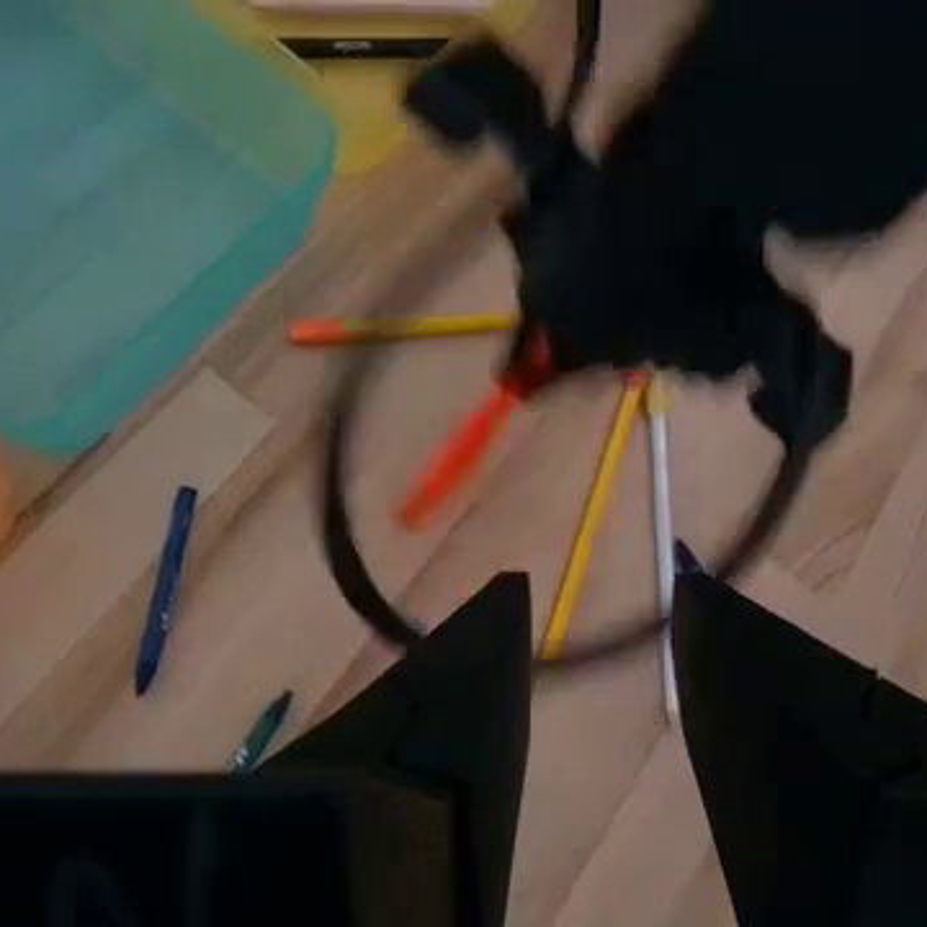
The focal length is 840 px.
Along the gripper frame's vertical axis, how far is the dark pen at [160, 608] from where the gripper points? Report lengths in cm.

down 11.6 centimeters

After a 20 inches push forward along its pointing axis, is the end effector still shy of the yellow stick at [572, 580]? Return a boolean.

false

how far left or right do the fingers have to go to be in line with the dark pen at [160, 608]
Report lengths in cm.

left 16.7 centimeters

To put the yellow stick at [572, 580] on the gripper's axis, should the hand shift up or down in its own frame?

down

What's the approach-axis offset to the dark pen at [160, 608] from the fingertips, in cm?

approx. 20.8 centimeters

